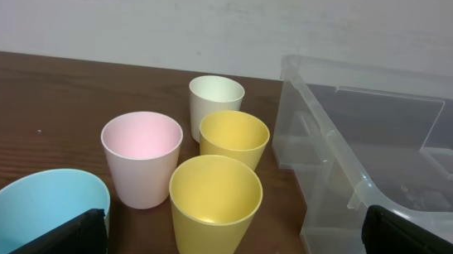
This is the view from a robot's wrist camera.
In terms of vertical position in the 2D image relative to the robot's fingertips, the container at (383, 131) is further up.
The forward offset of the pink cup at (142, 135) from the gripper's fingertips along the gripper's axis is 0.189 meters.
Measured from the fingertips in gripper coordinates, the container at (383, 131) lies 0.254 meters right, 0.130 meters down and 0.324 meters forward.
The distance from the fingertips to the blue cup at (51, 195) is 0.180 meters.
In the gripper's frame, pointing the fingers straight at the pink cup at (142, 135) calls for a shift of 0.095 meters left and 0.066 meters down.
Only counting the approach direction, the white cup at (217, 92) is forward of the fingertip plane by 0.301 meters.
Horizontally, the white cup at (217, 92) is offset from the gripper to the left.
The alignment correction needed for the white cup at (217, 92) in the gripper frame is 0.018 meters left and 0.055 meters down.
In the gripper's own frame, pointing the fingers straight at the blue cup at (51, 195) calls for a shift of 0.138 meters left and 0.068 meters down.
